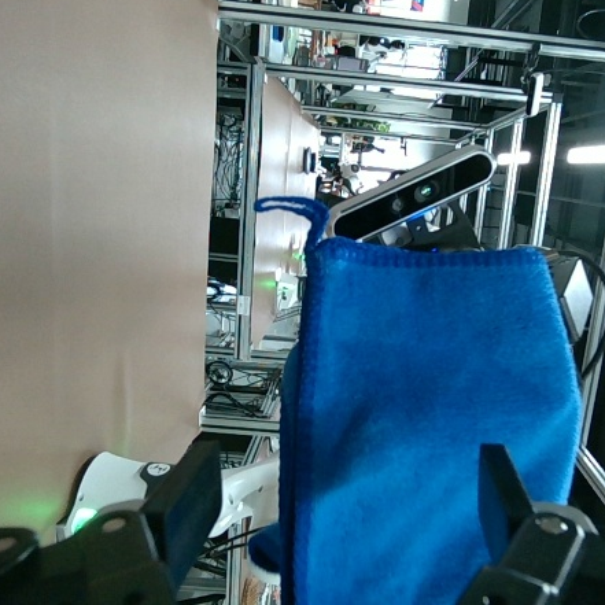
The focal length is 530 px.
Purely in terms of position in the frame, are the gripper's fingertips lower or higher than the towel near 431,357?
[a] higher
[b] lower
b
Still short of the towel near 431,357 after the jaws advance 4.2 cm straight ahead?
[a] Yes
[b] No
b
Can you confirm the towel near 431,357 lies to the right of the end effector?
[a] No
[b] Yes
b
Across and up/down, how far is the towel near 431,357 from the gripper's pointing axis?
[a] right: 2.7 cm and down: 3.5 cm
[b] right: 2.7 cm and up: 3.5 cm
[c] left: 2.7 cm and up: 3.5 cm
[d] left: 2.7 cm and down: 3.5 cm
b
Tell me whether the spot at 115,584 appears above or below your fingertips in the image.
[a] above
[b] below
b
